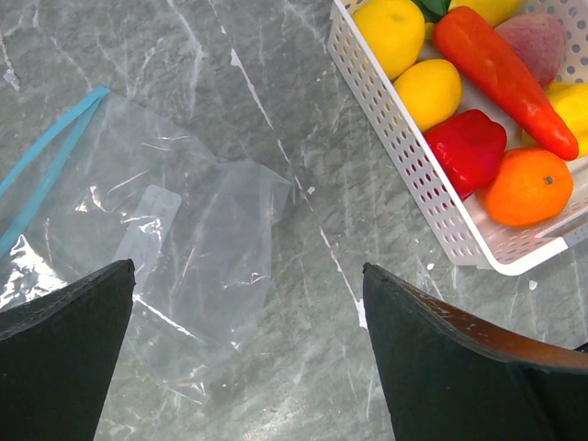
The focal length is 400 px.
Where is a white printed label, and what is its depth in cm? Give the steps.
Location: (152, 218)
Edge pixels: (126, 230), (160, 244)
Apparent span = √((160 − 126)² + (244 − 230)²) = 37 px
True span ≈ 3.7 cm
Depth = focal length × true span ÷ apparent span = 400 × 3.7 ÷ 37 = 40.0 cm
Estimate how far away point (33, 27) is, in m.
0.424
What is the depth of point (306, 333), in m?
0.385
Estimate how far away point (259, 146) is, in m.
0.412
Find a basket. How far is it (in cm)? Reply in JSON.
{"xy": [482, 243], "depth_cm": 31.9}
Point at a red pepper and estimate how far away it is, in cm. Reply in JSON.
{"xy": [466, 39], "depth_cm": 36.3}
